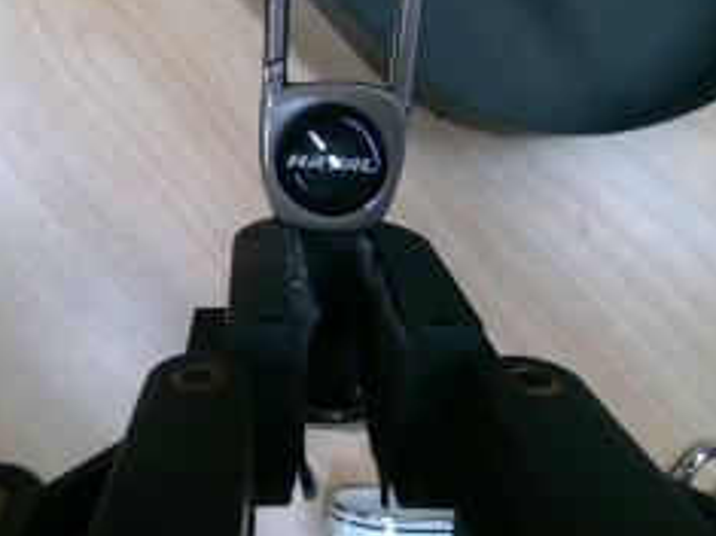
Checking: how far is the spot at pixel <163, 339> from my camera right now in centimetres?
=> In this image, the depth of the spot at pixel <163, 339> is roughly 20.7 centimetres.
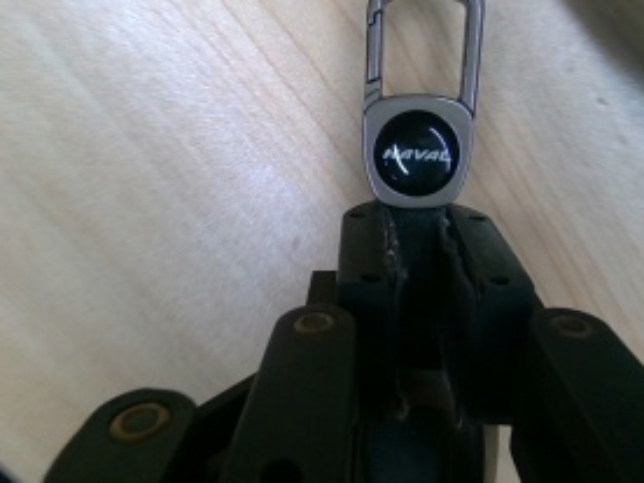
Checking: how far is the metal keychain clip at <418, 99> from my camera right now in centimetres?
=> In this image, the depth of the metal keychain clip at <418, 99> is roughly 7.5 centimetres.
